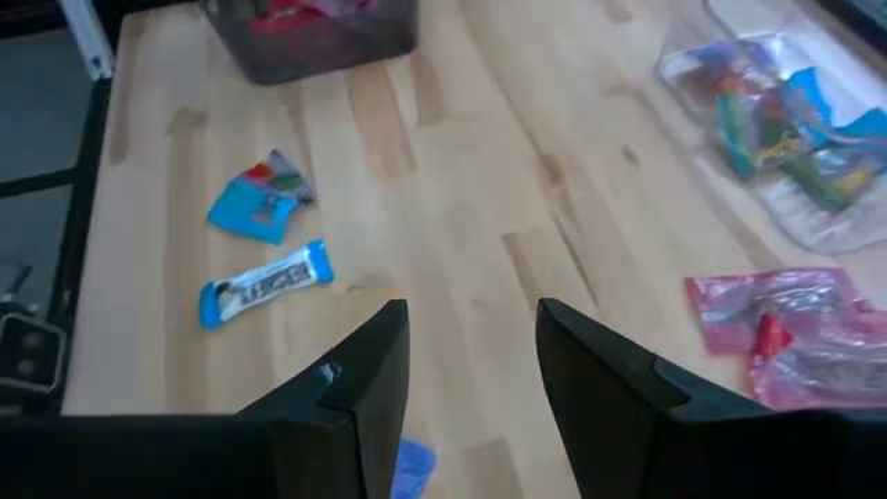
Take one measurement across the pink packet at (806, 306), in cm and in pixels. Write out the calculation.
Physical size ≈ 11.4 cm
Opposite edges: (699, 317), (867, 301)
Apparent size = √((867 - 699)² + (317 - 301)²) = 169 px
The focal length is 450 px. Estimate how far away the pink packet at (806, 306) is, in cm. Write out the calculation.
Depth = focal length × physical size / apparent size = 450 × 11.4 / 169 = 30.4 cm
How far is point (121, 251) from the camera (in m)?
0.351
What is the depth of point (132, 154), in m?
0.403
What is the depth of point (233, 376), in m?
0.298
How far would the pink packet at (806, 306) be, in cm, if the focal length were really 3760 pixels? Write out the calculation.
Depth = focal length × physical size / apparent size = 3760 × 11.4 / 169 = 253.6 cm
